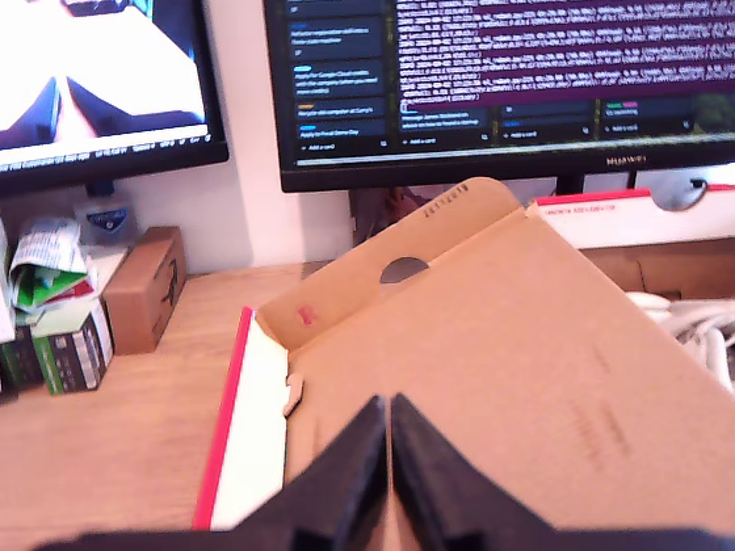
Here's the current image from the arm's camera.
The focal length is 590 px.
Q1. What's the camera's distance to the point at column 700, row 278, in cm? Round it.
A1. 44 centimeters.

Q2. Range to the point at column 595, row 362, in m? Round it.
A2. 0.25 meters.

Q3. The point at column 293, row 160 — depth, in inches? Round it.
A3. 18 inches.

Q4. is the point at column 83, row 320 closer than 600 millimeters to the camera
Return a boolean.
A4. True

